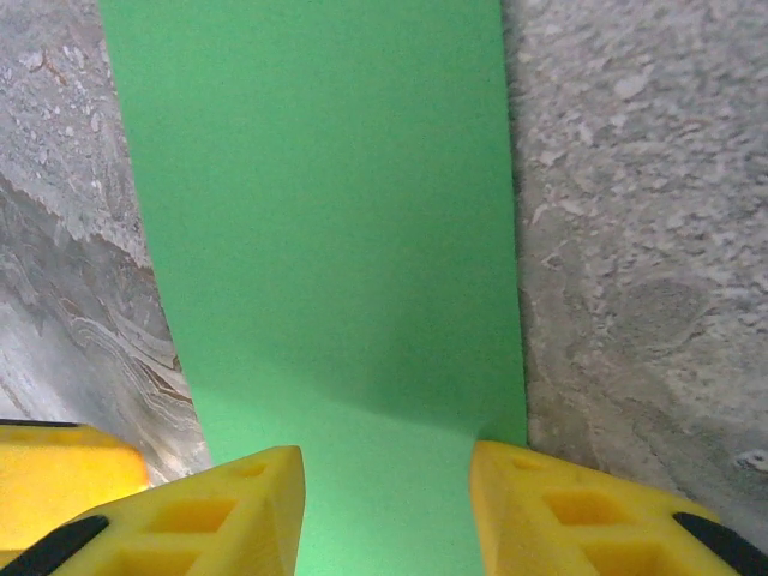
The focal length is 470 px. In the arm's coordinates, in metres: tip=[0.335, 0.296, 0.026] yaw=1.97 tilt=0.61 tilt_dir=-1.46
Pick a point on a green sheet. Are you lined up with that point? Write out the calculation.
Green sheet: at (318, 143)
Where the gripper would land if lowered straight down: (415, 441)
Offset right in the image ≈ -0.019 m
Offset up in the image ≈ 0.062 m
Image right, in the arm's axes = (cos(yaw), sin(yaw)) = (cos(1.97), sin(1.97)) = (-0.389, 0.921)
Image up, in the arm's axes = (-sin(yaw), cos(yaw)) = (-0.921, -0.389)
Move = offset right × image right + offset up × image up = -0.019 × (-0.389, 0.921) + 0.062 × (-0.921, -0.389) = (-0.050, -0.042) m
Target = tip + move = (0.335, 0.296) + (-0.050, -0.042) = (0.285, 0.254) m
Length of the move = √((-0.050)² + (-0.042)²) = 0.065 m
Lined up (within 0.02 m)? 0.065 ≥ 0.02, so no
